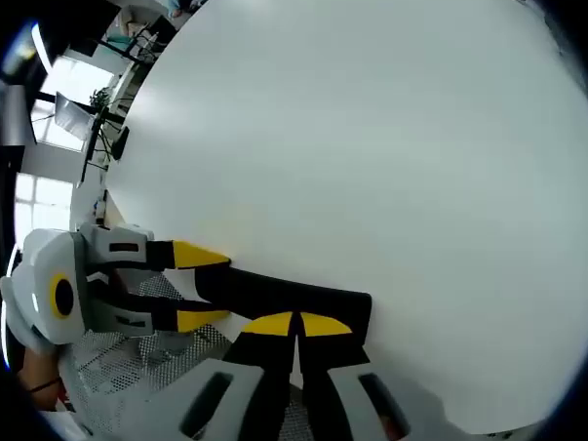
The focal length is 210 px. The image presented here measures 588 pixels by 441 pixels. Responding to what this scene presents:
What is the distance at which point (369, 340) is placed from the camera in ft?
0.393

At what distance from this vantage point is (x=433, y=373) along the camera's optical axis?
0.093 m

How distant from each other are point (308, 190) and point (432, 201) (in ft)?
0.294

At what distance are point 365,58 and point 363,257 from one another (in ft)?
0.583

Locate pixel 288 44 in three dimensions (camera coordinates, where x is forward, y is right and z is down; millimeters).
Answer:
(183, -8, -214)

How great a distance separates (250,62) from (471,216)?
0.942 ft

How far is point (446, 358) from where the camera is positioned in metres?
0.092

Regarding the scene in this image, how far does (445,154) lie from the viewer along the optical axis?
0.110m

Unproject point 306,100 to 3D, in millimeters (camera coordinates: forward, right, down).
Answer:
(161, 11, -106)

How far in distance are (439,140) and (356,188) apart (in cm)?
7.4

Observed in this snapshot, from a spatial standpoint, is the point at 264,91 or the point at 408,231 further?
the point at 264,91

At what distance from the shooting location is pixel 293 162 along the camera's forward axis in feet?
0.527

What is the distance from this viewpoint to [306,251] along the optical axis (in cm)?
14.9

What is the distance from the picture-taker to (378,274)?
125 millimetres

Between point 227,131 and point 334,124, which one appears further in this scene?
point 227,131

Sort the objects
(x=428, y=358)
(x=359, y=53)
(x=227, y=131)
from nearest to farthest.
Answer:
(x=428, y=358) < (x=359, y=53) < (x=227, y=131)

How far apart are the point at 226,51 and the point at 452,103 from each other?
327 millimetres

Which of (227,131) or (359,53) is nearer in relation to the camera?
(359,53)

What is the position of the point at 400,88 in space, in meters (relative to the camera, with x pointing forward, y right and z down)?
(0.126, 0.086, -0.108)

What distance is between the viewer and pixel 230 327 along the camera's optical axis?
0.160m

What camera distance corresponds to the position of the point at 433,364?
9.6cm

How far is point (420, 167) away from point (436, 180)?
1.4 cm

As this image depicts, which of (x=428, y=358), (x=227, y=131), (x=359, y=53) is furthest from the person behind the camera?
(x=227, y=131)
